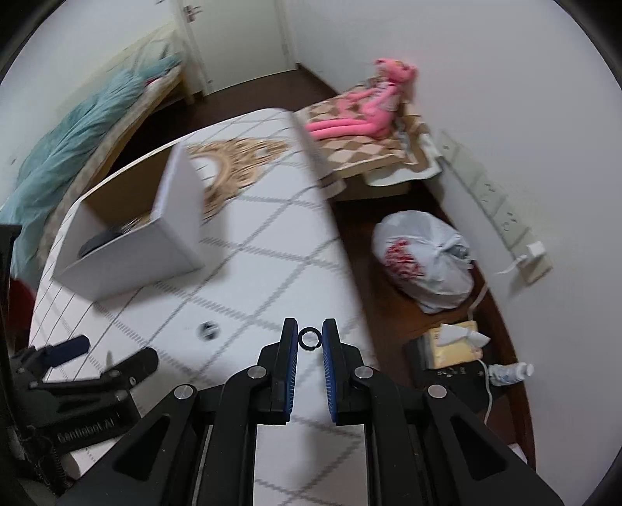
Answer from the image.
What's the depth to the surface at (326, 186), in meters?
Approximately 0.486 m.

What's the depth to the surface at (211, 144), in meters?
Approximately 0.314 m.

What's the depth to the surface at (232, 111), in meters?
Approximately 1.401 m.

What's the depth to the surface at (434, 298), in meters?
Approximately 0.522 m.

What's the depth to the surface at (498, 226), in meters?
Approximately 0.418 m.

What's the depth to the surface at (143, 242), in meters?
Approximately 0.151 m.

